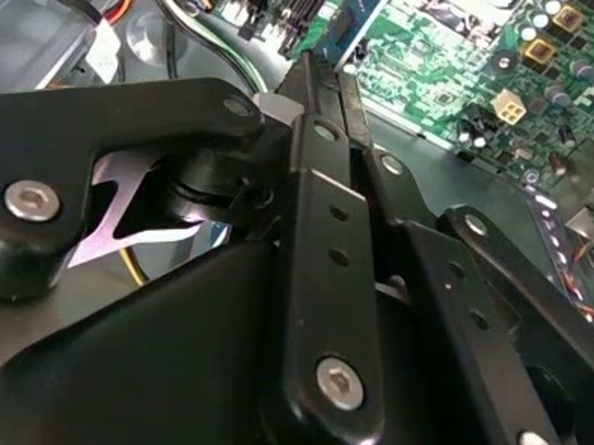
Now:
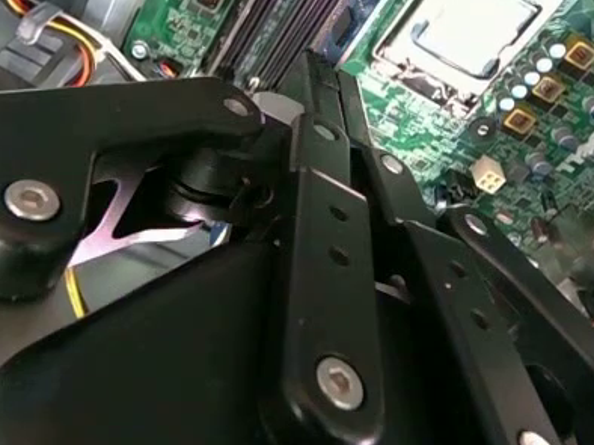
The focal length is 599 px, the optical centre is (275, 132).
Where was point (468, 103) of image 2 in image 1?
[490, 34]
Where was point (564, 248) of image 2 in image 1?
[581, 181]
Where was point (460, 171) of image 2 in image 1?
[481, 104]
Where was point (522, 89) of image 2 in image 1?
[543, 19]
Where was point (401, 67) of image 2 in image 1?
out of view
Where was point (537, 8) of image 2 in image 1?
out of view
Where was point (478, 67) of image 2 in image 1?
out of view
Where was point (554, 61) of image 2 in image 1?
out of view
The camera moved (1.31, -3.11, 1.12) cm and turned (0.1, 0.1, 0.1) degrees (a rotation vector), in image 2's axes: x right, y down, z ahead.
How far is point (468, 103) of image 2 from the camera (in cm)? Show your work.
Same point in image 1: (490, 34)
Lens distortion: small
With the camera's turn undone = (490, 34) rotated by (-0.1, -0.1, -0.1) degrees = (489, 35)
Shift in y = 35 - 103 = -68 px
Pixels from centre = 35 - 132 = -97 px
Depth = (focal length × move down - pixels from centre × move ahead) / shift = (599 × (-3.11) - (-97) × 1.12) / (-68) = (-1862.89 - (-108.64)) / (-68) = -1754.25 / (-68) = 25.8 cm
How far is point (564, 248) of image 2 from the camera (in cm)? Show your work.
Same point in image 1: (581, 181)
Lens distortion: small
With the camera's turn undone = (581, 181) rotated by (-0.1, -0.1, -0.1) degrees = (580, 181)
Shift in y = 181 - 248 = -67 px
Pixels from centre = 181 - 132 = 49 px
Depth = (focal length × move down - pixels from centre × move ahead) / shift = (599 × (-3.11) - 49 × 1.12) / (-67) = (-1862.89 - 54.88) / (-67) = -1917.77 / (-67) = 28.6 cm
